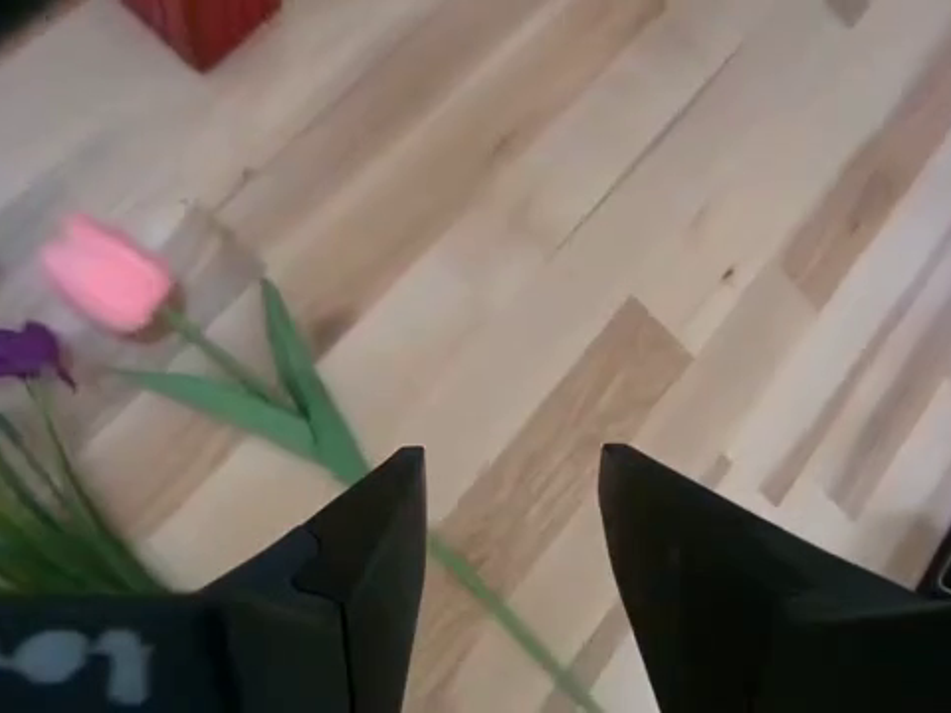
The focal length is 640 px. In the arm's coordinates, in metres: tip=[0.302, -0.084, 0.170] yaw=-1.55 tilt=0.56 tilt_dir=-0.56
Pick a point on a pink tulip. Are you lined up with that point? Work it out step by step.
Pink tulip: pixel (107, 274)
Spot straight below the gripper: (355, 453)
Error right in the picture ~ -0.096 m
Error up in the picture ~ 0.068 m
Picture right, in the arm's axes = (cos(yaw), sin(yaw)) = (cos(-1.55), sin(-1.55)) = (0.021, -1.000)
Picture up, in the arm's axes = (-sin(yaw), cos(yaw)) = (1.000, 0.021)
Move = error right * picture right + error up * picture up = -0.096 * (0.021, -1.000) + 0.068 * (1.000, 0.021) = (0.066, 0.097) m
Goal = tip + move = (0.302, -0.084) + (0.066, 0.097) = (0.368, 0.013) m
Distance to move = sqrt(0.066**2 + 0.097**2) = 0.117 m
Lined up (within 0.02 m)? 0.117 >= 0.02, so no
